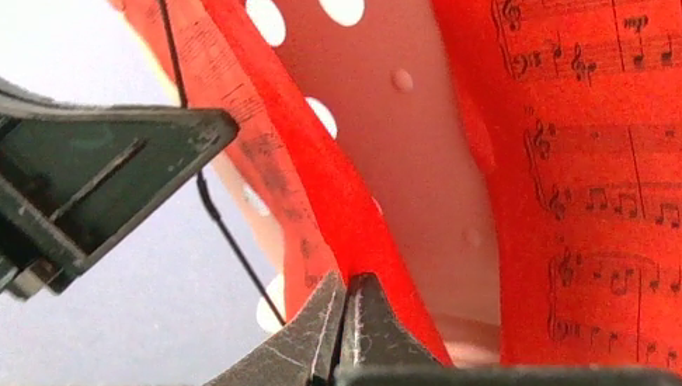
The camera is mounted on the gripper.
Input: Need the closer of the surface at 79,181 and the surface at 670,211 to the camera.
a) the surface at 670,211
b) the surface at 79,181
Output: a) the surface at 670,211
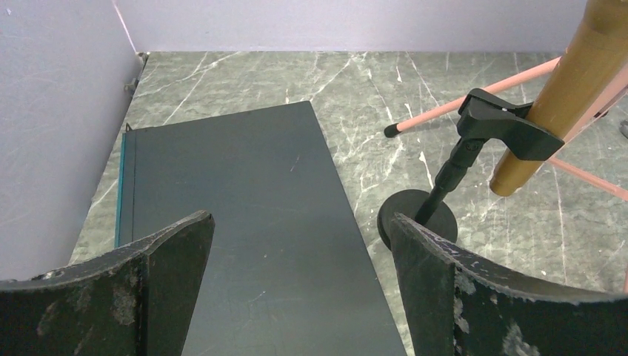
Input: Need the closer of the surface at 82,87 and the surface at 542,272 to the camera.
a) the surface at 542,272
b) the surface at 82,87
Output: a) the surface at 542,272
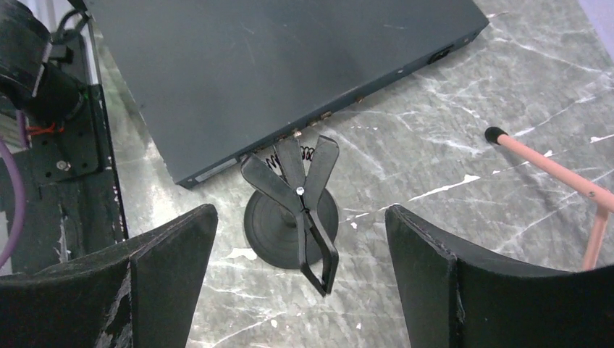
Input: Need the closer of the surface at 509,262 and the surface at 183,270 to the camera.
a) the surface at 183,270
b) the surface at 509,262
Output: b) the surface at 509,262
